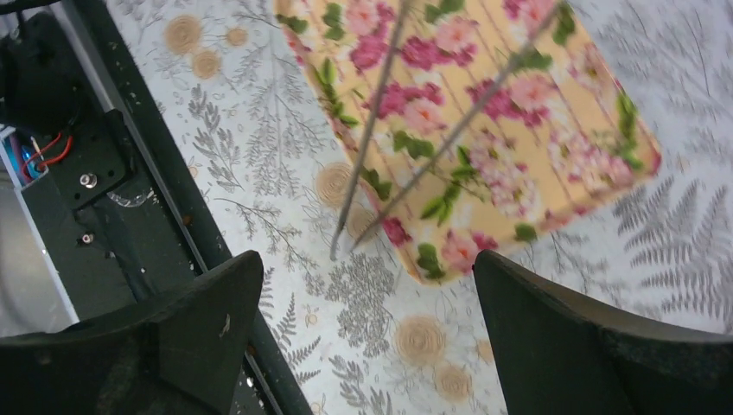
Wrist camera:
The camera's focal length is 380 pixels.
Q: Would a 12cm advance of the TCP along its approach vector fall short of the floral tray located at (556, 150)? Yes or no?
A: Yes
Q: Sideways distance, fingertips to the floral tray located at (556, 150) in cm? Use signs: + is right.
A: 15.0
